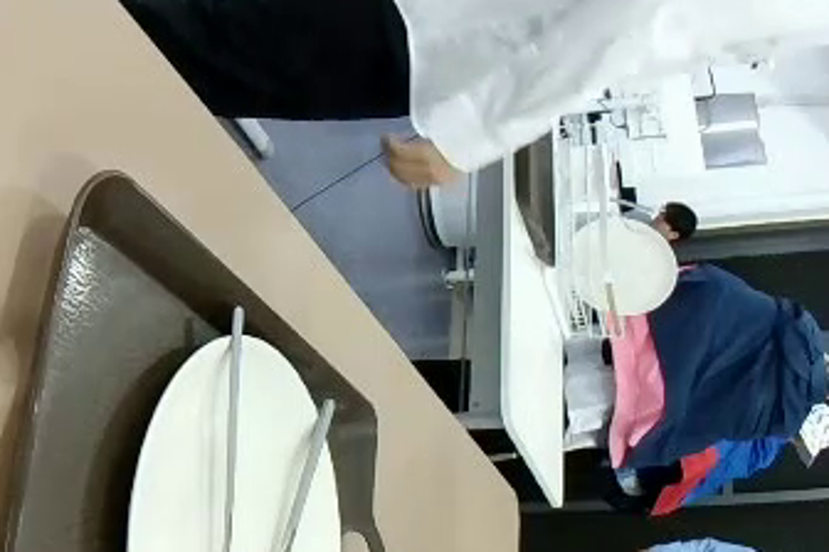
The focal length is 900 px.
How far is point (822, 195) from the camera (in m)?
4.954
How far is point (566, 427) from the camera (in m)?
2.312
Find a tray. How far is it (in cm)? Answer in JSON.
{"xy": [144, 294], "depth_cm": 46.6}
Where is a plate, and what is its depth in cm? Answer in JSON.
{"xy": [642, 269], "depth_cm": 197.0}
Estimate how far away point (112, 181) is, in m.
0.408
